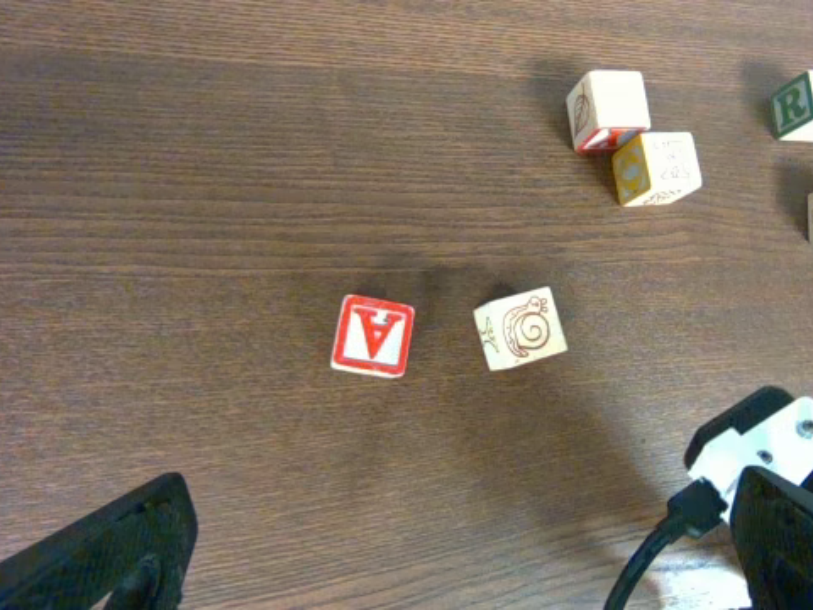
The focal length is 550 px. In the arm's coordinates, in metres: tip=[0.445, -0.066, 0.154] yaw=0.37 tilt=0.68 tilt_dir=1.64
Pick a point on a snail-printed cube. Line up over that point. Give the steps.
Snail-printed cube: at (520, 331)
Spot straight below the gripper: (379, 445)
Error right in the image ≈ 0.058 m
Error up in the image ≈ 0.050 m
Image right, in the arm's axes = (cos(yaw), sin(yaw)) = (cos(0.37), sin(0.37)) = (0.932, 0.362)
Image up, in the arm's axes = (-sin(yaw), cos(yaw)) = (-0.362, 0.932)
Move = error right × image right + error up × image up = 0.058 × (0.932, 0.362) + 0.050 × (-0.362, 0.932) = (0.036, 0.068) m
Goal = tip + move = (0.445, -0.066) + (0.036, 0.068) = (0.481, 0.002) m
Length of the move = √(0.036² + 0.068²) = 0.077 m
Lined up already (within 0.02 m)? 0.077 ≥ 0.02, so no
